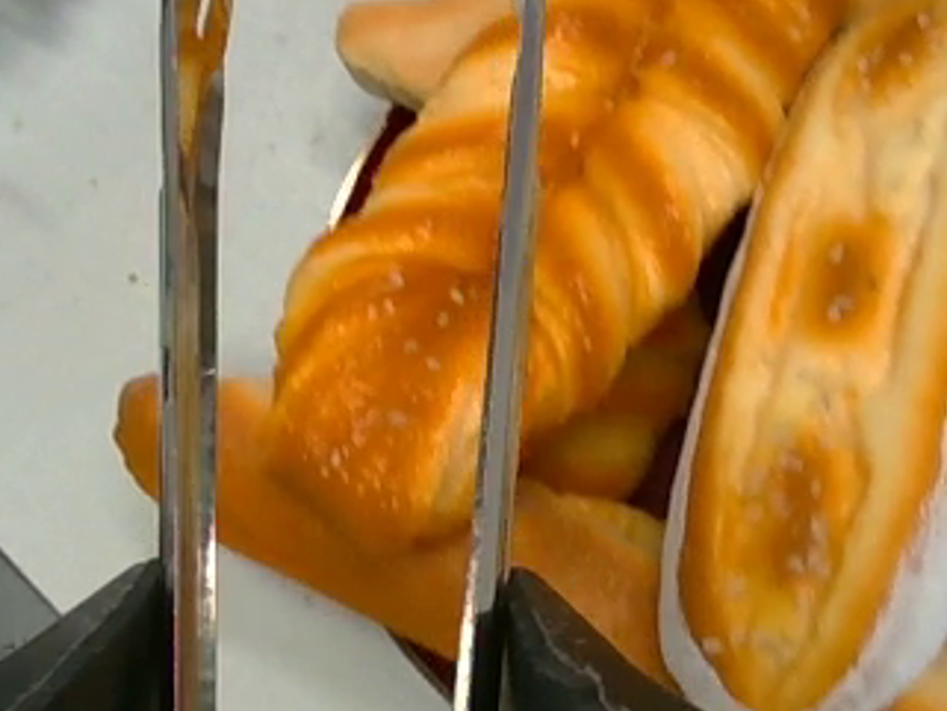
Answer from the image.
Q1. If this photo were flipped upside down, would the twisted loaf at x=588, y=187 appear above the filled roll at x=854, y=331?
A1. no

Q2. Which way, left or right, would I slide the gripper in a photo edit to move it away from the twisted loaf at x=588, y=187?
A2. left

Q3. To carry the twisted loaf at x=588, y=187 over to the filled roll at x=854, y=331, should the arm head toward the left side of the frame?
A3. no

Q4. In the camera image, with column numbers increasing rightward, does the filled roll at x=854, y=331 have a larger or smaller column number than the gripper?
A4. larger

